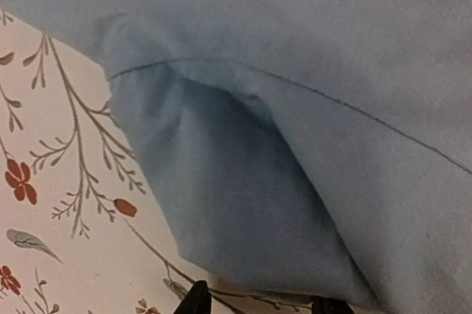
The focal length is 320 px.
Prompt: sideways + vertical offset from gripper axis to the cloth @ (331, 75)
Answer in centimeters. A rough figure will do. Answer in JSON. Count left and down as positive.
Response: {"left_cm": -2, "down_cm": -7}

